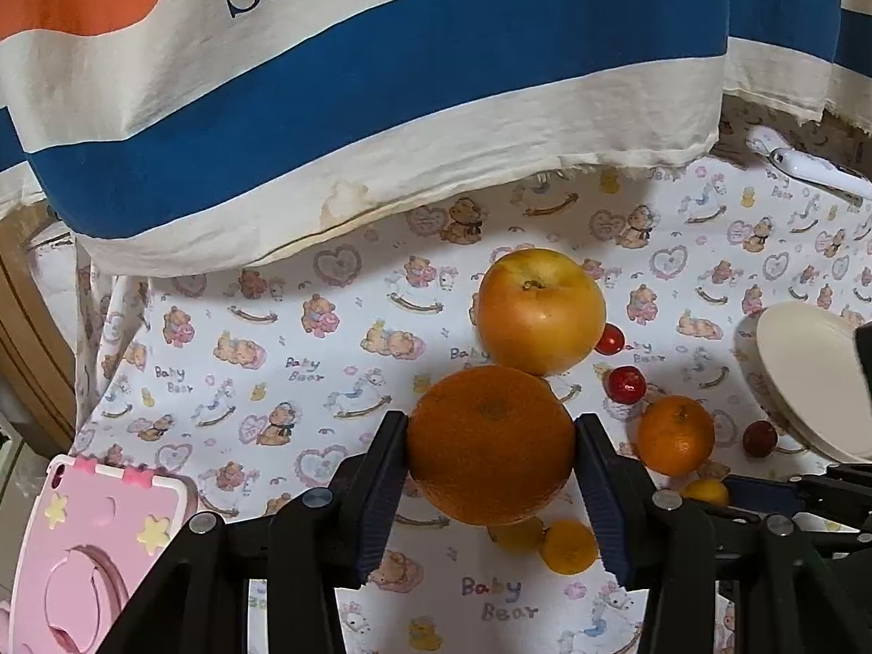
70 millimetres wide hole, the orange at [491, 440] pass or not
yes

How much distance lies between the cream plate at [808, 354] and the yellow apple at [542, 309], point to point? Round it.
about 28 centimetres

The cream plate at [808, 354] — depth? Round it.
about 29 centimetres

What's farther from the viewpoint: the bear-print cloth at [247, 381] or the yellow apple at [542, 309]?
the bear-print cloth

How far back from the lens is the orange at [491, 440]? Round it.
about 10 centimetres

